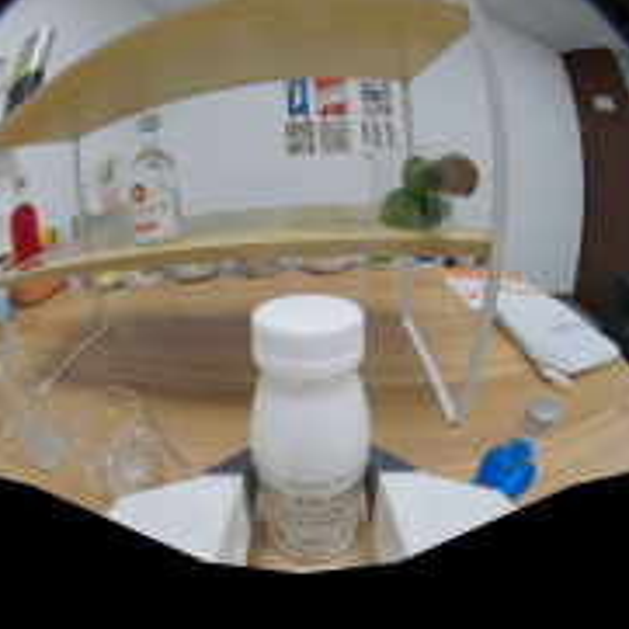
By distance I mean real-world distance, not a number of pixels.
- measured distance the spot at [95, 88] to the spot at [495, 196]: 33.5 cm
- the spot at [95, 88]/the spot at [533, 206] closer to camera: The spot at [95, 88]
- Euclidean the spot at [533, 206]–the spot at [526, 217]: 12.0 cm
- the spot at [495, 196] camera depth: 14.8 cm
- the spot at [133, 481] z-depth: 13.7 cm
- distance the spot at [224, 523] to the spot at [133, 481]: 12.0 cm
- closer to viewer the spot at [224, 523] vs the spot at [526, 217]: The spot at [224, 523]
